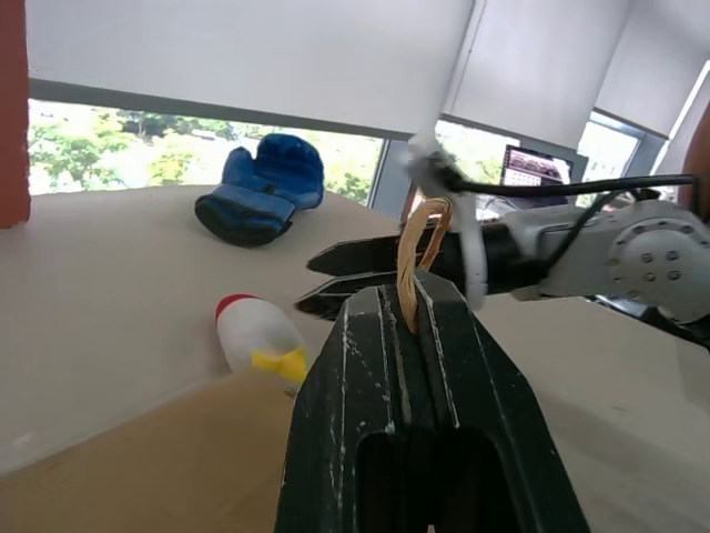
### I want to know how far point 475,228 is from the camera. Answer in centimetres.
26.3

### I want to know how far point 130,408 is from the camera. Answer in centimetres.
27.1

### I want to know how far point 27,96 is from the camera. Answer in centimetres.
41.7

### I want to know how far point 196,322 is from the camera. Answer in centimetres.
38.1

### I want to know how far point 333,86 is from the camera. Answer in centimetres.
112.3

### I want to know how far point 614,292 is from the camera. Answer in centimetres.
27.9

